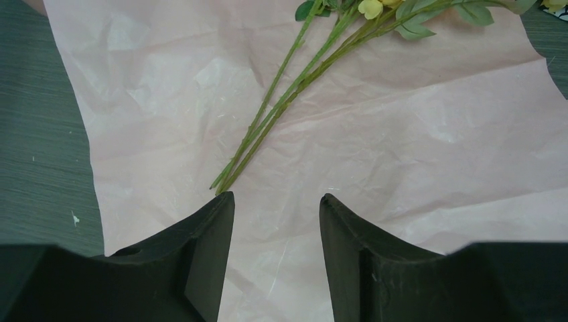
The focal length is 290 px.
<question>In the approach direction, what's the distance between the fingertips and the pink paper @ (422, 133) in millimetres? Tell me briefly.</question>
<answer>Around 153 mm to go.</answer>
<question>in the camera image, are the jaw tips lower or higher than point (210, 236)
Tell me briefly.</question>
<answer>The jaw tips are higher in the camera image.</answer>
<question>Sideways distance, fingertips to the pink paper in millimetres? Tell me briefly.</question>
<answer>Maybe 164 mm right.</answer>
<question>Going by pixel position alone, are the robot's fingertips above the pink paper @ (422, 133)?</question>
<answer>No.</answer>
